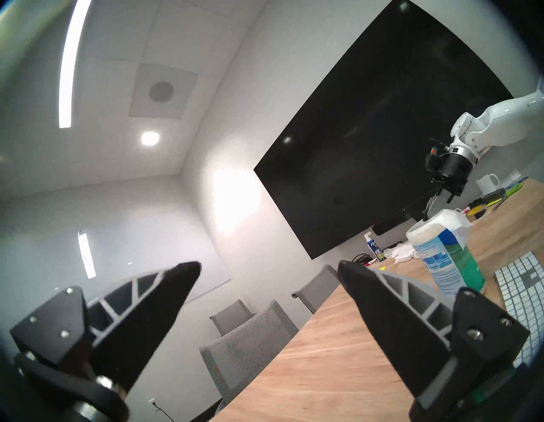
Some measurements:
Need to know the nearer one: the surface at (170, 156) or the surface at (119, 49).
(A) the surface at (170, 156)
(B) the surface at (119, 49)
B
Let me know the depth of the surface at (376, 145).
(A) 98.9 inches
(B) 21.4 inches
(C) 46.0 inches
C
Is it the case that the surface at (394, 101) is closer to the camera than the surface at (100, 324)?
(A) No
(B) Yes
A
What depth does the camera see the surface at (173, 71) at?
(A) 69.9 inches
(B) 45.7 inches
A
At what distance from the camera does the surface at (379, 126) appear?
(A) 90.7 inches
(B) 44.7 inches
B
